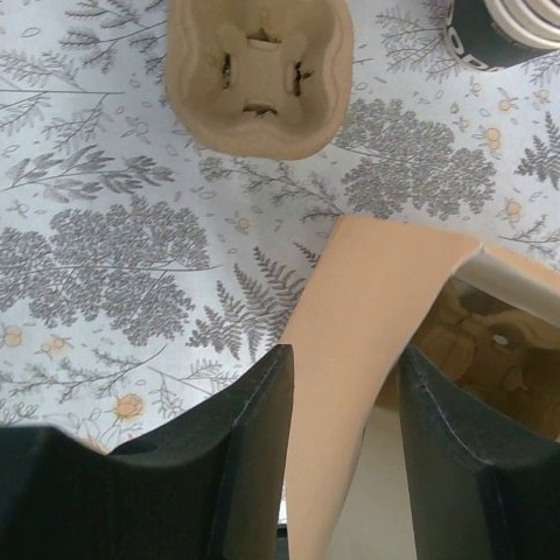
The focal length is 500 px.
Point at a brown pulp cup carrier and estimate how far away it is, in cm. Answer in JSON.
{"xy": [258, 51], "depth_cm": 32.2}
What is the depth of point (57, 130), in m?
0.336
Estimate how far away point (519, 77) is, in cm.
38.6
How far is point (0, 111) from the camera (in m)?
0.329
